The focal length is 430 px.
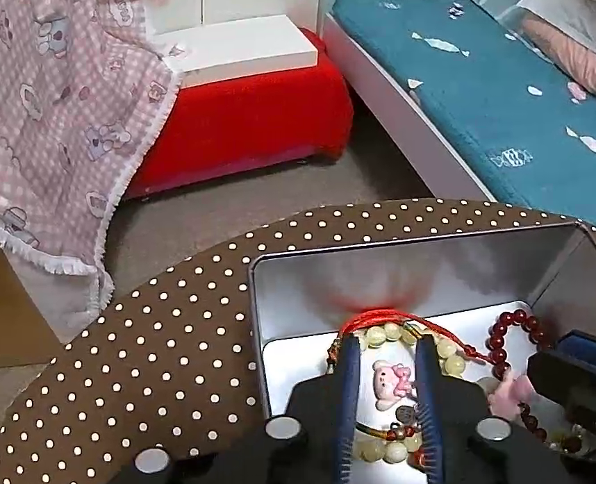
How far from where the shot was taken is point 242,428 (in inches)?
6.75

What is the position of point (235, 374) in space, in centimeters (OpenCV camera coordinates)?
(-3.0, 6.0, 18.8)

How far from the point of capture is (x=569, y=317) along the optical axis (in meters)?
0.169

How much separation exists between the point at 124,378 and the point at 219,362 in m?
0.048

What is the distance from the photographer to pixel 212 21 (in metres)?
1.178

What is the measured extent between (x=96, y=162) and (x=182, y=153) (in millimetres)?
255

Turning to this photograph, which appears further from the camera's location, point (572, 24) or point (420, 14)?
point (420, 14)

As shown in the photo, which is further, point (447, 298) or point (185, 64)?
point (185, 64)

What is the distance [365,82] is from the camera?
42.03 inches

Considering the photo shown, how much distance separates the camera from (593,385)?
0.103 meters

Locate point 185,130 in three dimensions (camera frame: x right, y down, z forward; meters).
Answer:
(-0.293, -0.278, 1.038)

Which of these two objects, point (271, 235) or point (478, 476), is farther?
point (271, 235)

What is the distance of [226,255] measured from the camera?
0.231 metres

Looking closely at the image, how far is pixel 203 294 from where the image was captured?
21.4 cm

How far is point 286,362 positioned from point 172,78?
94.6 centimetres

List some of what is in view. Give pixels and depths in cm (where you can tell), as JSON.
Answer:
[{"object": "dark red bead bracelet", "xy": [513, 319]}, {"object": "silver metal tin", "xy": [421, 266], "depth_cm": 16.5}, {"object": "pink bear charm", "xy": [392, 380], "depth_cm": 17.6}, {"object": "red cord bracelet", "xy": [380, 318]}]

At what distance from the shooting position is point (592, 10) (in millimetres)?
889

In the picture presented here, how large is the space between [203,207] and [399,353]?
107.6cm
